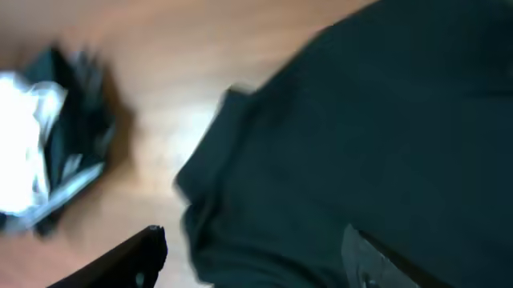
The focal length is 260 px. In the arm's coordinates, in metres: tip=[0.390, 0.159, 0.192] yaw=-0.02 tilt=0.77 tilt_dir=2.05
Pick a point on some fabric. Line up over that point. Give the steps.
Fabric: pixel (365, 144)
Spot straight below the gripper: (334, 217)
Error right in the picture ≈ 0.036 m
Error up in the picture ≈ 0.076 m
Picture right, in the arm's axes = (cos(yaw), sin(yaw)) = (cos(-0.02), sin(-0.02)) = (1.000, -0.020)
Picture up, in the arm's axes = (-sin(yaw), cos(yaw)) = (0.020, 1.000)
Move = error right * picture right + error up * picture up = 0.036 * (1.000, -0.020) + 0.076 * (0.020, 1.000) = (0.038, 0.075) m
Target = tip + move = (0.390, 0.159) + (0.038, 0.075) = (0.428, 0.234) m
Length of the move = sqrt(0.038^2 + 0.075^2) = 0.084 m
Lined up before the move (within 0.02 m)? 0.084 >= 0.02, so no
